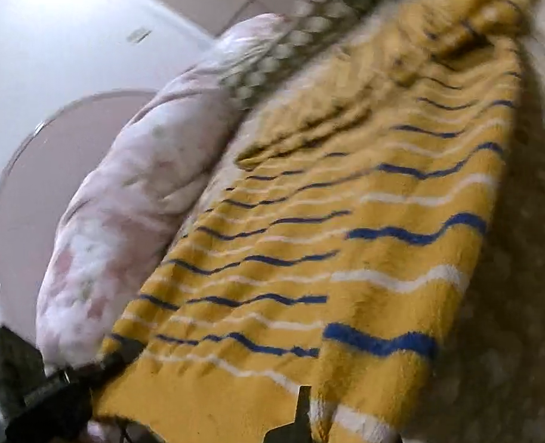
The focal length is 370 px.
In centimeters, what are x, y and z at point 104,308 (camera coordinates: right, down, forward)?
(-35.9, 16.5, 70.0)

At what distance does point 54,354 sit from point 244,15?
2325mm

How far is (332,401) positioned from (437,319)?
39 mm

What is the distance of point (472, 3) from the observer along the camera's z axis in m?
0.252

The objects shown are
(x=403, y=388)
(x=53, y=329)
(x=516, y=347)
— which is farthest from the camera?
(x=53, y=329)

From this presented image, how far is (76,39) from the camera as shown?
1790 mm

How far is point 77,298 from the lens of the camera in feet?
2.283

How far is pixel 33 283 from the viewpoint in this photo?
1.253 meters

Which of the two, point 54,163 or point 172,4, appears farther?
point 172,4

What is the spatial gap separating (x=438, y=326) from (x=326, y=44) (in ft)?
2.321

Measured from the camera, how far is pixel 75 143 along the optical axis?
1.573m

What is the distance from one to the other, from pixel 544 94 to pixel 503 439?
202 mm

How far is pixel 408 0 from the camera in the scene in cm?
48.9

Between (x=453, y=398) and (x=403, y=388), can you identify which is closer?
(x=403, y=388)

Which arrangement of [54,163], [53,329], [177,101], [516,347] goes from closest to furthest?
[516,347] < [53,329] < [177,101] < [54,163]

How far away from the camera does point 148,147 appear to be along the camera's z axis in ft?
2.614

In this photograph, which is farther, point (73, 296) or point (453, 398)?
point (73, 296)

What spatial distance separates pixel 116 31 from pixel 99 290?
1.947 metres

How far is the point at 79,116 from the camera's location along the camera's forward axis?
5.362 feet

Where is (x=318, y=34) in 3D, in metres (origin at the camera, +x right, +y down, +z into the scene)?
(0.075, -0.373, 0.656)

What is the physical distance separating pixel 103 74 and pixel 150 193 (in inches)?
58.87

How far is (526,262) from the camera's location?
137 millimetres

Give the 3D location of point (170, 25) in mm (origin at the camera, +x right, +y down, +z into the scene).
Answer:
(-729, -1377, 2214)
